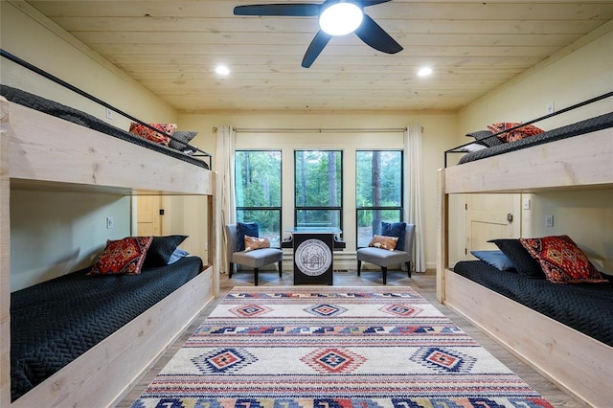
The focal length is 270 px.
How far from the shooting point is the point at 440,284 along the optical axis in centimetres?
291

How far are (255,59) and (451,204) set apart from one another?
3545mm

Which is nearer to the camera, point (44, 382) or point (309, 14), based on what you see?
point (44, 382)

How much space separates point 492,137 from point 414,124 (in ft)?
6.99

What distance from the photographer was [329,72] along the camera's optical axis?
3.06 m

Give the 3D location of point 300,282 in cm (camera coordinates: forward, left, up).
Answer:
(358, 8, -103)

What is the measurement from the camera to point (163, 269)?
7.68 ft

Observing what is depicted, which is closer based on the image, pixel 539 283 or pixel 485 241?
pixel 539 283

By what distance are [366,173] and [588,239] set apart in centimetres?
266

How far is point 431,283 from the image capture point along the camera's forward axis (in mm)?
3613

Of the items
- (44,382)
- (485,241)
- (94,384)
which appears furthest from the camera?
(485,241)

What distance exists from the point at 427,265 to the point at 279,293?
2.52m

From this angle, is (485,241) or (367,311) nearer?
(367,311)

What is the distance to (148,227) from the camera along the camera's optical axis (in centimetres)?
398

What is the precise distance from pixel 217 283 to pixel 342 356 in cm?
175

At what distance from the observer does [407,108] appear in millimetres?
4258

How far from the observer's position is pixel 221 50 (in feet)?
8.59

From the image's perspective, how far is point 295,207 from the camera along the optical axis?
4398 mm

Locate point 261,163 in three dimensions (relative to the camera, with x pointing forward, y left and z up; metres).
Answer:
(4.41, 0.74, 0.66)

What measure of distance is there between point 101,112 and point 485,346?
401cm

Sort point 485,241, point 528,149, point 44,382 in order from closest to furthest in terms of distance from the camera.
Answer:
point 44,382 < point 528,149 < point 485,241

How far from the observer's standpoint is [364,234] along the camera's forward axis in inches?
175

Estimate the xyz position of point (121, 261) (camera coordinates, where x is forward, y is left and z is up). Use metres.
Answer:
(2.26, 1.54, -0.48)
